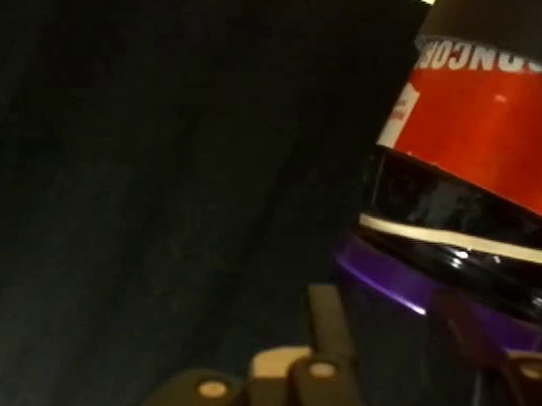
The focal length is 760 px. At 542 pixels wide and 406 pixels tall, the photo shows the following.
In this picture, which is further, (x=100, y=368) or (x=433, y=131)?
(x=100, y=368)

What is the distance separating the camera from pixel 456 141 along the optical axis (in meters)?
0.193

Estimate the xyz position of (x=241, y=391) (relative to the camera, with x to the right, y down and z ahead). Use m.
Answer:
(-0.005, 0.030, 0.120)

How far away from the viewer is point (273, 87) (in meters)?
0.669

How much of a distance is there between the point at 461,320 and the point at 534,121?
0.063 m

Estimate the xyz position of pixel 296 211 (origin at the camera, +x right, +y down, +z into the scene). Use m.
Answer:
(0.022, 0.008, 0.676)

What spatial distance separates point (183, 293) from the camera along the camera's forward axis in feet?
2.308

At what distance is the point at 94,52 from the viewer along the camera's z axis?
2.273 ft

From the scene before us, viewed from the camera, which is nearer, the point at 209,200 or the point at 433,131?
the point at 433,131

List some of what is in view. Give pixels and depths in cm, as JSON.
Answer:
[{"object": "jar", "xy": [531, 150], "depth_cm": 18.8}]

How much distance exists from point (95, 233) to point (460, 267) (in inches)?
22.11

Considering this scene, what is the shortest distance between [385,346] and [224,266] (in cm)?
16.1

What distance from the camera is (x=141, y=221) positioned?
703mm

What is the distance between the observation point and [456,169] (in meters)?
0.192

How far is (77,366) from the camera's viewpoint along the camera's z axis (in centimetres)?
73.2

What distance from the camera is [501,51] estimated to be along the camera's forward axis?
191mm

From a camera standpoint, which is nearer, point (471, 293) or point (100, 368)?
point (471, 293)

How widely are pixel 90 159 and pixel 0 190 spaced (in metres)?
0.099
